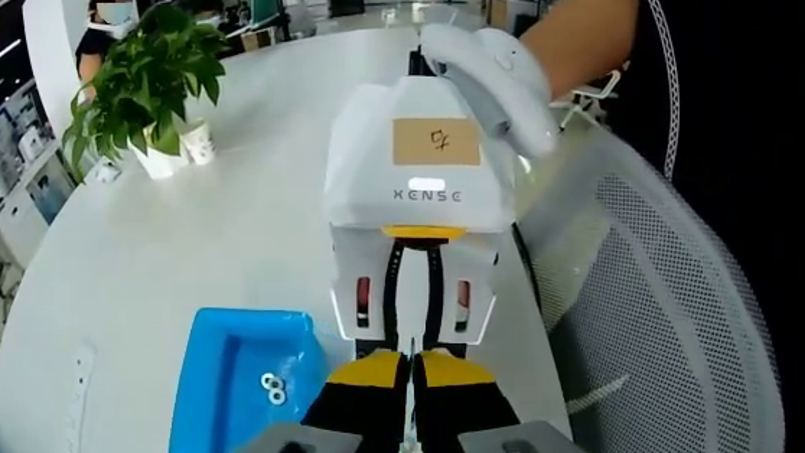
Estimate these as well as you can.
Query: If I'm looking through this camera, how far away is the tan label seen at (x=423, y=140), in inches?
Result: It's 3.4 in away.
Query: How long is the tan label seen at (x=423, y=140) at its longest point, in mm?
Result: close to 25 mm
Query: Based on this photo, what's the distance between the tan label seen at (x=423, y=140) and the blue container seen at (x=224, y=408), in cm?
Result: That's roughly 29.2 cm.
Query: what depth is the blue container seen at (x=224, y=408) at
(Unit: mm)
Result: That's 203 mm.
